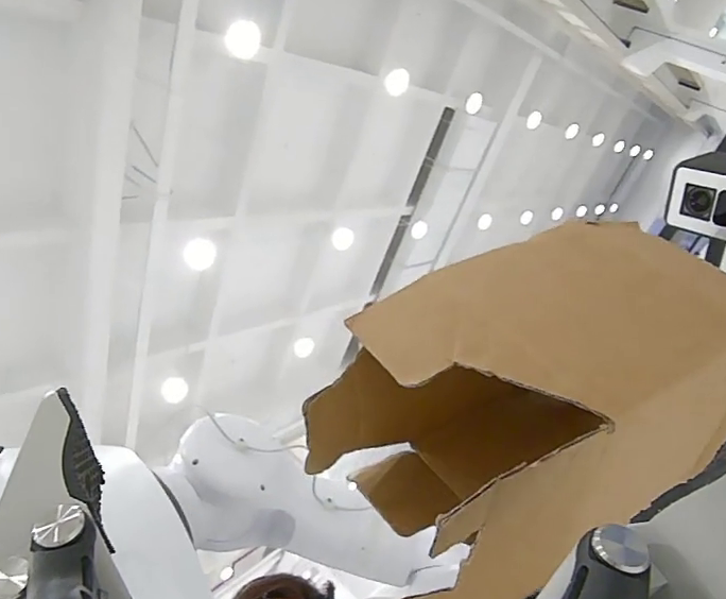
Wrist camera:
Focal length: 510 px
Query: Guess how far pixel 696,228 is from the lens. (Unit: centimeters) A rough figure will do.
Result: 27
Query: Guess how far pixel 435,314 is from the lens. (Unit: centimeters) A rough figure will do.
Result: 17
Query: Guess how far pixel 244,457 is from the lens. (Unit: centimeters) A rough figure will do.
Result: 49
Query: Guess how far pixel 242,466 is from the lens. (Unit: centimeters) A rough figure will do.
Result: 49
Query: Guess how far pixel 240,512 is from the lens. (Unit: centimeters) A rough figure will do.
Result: 48
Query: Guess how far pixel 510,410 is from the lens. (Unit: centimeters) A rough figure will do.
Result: 22
